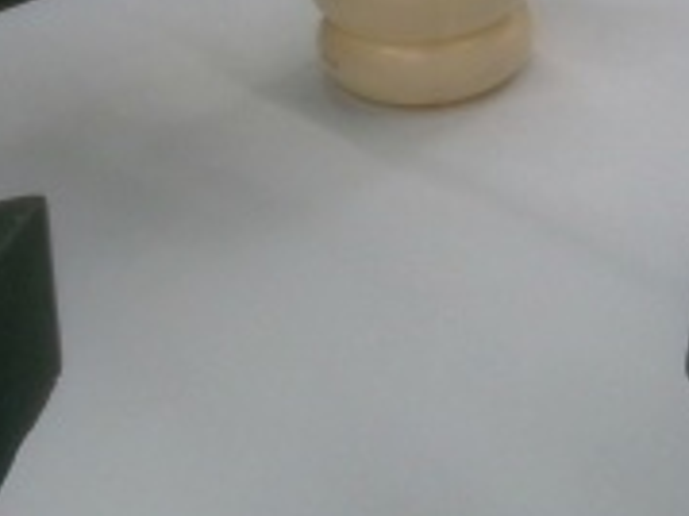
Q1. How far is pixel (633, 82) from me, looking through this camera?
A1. About 37.8 centimetres.

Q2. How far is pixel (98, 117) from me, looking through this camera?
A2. About 40.3 centimetres.

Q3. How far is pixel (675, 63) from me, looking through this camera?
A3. About 38.7 centimetres.

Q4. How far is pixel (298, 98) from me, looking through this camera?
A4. About 39.9 centimetres.

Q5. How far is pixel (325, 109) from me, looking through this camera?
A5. About 38.8 centimetres.

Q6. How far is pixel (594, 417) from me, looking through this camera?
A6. About 24.4 centimetres.

